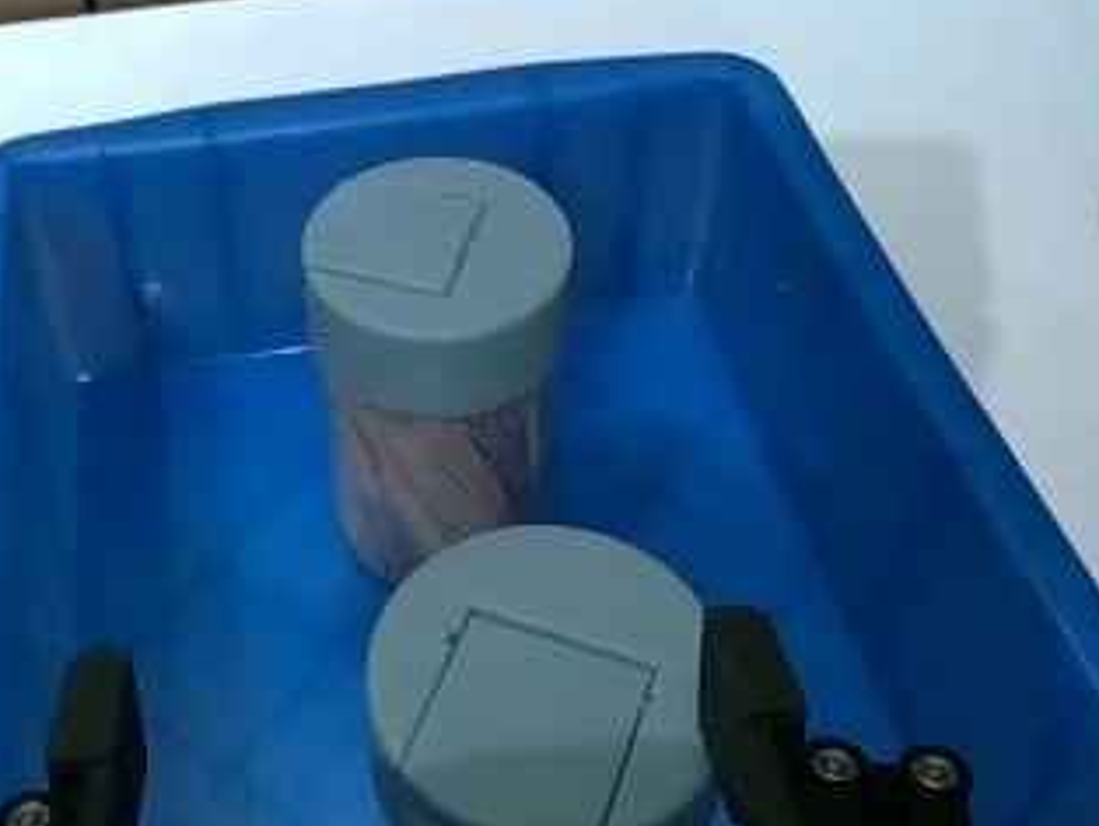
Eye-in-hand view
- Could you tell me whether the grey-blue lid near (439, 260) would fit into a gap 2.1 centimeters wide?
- No
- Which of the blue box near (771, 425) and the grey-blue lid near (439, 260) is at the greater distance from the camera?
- The blue box
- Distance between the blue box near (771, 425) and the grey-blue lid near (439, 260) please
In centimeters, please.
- 10.8 centimeters
